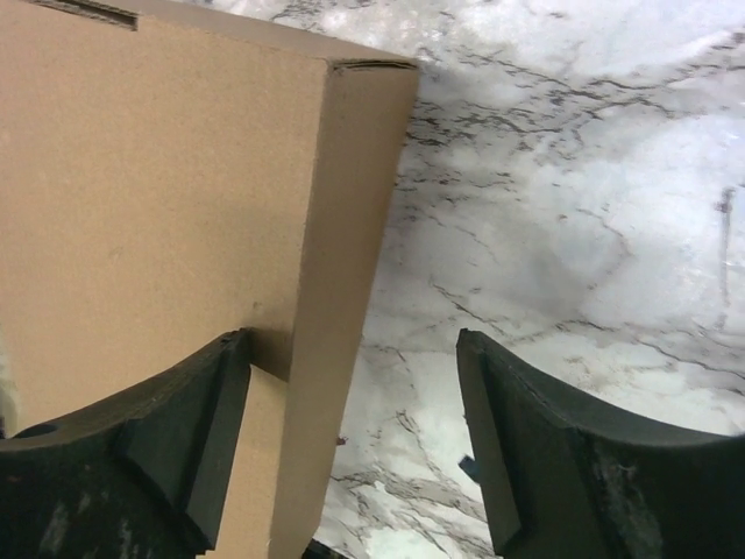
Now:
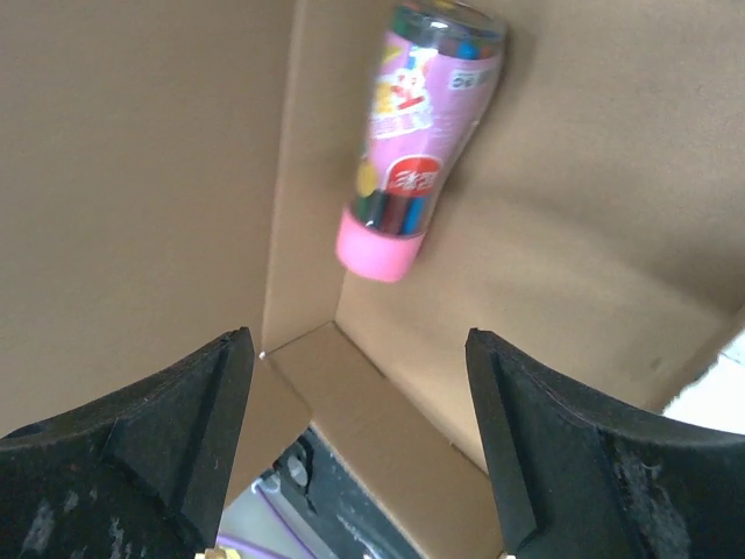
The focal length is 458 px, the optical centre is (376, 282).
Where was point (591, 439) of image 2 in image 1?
on the gripper
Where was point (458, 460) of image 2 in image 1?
hidden
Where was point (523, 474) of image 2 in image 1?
on the gripper
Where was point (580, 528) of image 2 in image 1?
on the gripper
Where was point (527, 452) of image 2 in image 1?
on the gripper
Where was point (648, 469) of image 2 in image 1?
on the gripper
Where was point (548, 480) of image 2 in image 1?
on the gripper
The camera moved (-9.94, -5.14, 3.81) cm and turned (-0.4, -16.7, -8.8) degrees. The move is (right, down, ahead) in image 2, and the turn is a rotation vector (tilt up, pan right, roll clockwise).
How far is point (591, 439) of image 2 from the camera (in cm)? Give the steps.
Same point in image 1: it moves with the camera, so can't triangulate
Depth by eye ≈ 7.3 cm
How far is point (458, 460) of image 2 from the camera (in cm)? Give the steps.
Same point in image 1: hidden, so can't triangulate
Depth by eye ≈ 27.5 cm
